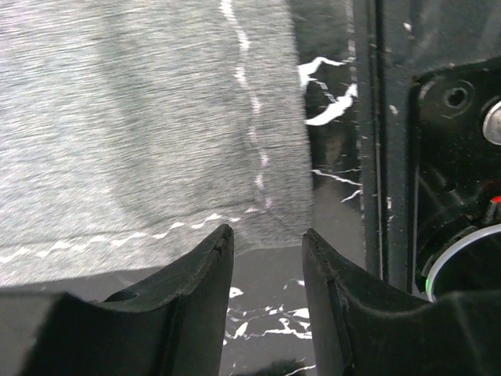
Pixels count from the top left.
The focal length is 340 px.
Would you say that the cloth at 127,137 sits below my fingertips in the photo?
No.
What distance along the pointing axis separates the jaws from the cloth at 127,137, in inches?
1.1 inches.
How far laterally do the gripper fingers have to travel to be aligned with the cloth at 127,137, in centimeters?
Left by 5.9 centimeters.
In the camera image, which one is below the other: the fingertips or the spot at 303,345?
The spot at 303,345.
